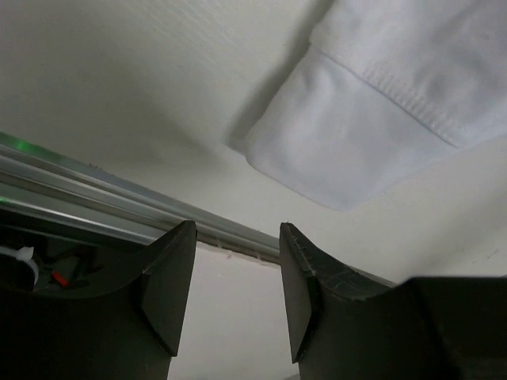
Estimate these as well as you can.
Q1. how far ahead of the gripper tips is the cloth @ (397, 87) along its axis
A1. approximately 4.0 cm

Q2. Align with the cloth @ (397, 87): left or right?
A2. right

